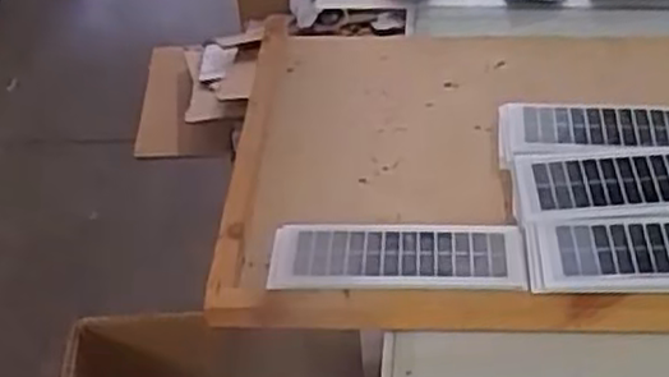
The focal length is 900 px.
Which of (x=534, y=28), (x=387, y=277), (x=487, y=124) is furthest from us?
(x=534, y=28)

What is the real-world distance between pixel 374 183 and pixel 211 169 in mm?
1042

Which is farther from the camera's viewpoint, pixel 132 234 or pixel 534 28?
pixel 132 234

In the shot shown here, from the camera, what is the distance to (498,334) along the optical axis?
514 mm

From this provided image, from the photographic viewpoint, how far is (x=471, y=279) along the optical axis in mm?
513

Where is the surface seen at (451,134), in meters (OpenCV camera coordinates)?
(0.085, -0.039, 0.651)

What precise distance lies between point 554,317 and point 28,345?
128.2cm

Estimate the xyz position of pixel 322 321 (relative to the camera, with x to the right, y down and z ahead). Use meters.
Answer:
(-0.007, 0.077, 0.515)

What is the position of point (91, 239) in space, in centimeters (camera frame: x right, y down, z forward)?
(-44.8, 9.7, 169.8)

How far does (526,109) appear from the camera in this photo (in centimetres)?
60.9

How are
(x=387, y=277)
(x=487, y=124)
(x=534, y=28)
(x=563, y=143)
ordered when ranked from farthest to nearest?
(x=534, y=28) > (x=487, y=124) > (x=563, y=143) > (x=387, y=277)

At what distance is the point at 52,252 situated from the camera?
1702 millimetres

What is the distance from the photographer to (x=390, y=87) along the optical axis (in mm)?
679

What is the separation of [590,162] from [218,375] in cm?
43.0

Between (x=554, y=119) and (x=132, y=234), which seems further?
(x=132, y=234)

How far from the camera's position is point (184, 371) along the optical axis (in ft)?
2.751

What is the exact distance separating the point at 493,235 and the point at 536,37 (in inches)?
10.48

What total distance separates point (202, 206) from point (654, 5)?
1043 millimetres

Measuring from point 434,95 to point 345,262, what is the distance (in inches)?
7.83

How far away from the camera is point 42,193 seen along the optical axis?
182.5 cm

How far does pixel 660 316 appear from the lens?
502mm

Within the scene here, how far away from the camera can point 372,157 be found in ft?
2.072
